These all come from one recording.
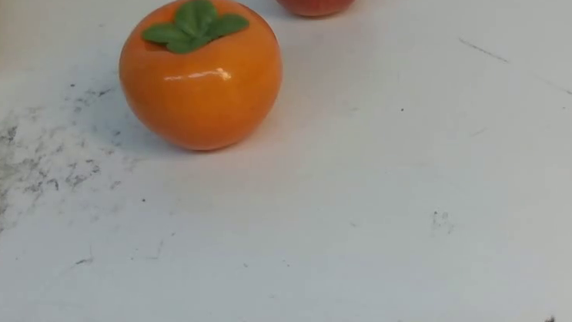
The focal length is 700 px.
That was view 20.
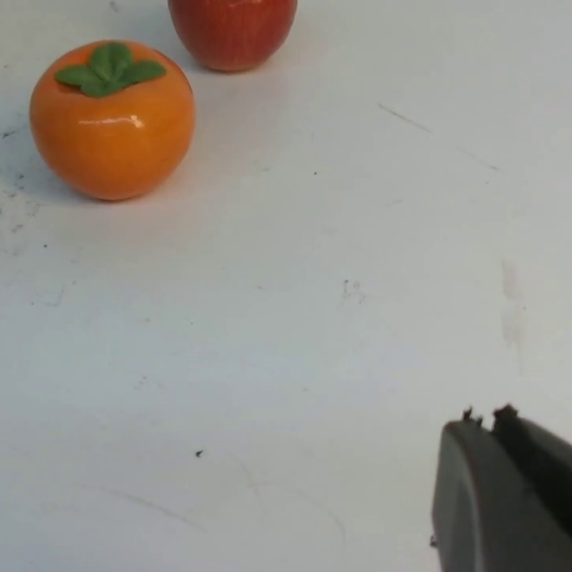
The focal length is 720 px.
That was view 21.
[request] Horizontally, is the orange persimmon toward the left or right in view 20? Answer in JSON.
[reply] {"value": "left"}
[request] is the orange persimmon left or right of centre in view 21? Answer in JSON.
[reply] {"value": "left"}
